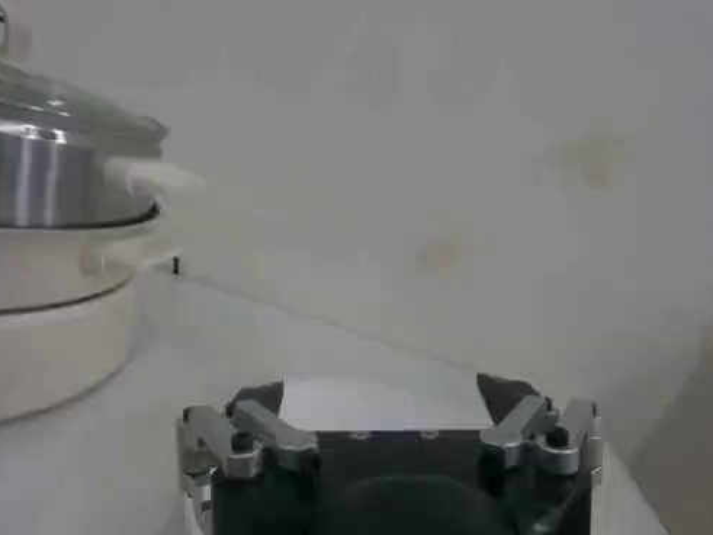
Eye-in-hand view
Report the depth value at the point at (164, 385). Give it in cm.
Relative to the camera, the point at (164, 385) sits at a depth of 42.9 cm.
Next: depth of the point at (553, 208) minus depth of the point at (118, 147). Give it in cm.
The difference in camera distance, the point at (553, 208) minus the point at (118, 147), is 28.1 cm.
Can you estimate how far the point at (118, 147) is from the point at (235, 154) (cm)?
Measured point to point, the point at (235, 154) and the point at (118, 147) are 34.7 cm apart.
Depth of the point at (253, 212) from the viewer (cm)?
The point at (253, 212) has a depth from the camera of 67.4 cm.
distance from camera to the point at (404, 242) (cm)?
The range from the camera to the point at (404, 242) is 64.7 cm.
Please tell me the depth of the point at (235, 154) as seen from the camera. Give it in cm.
The distance between the lens and the point at (235, 154) is 66.5 cm.
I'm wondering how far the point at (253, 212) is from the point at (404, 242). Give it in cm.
Measured in 3D, the distance from the point at (404, 242) to the point at (253, 212) is 21.7 cm.
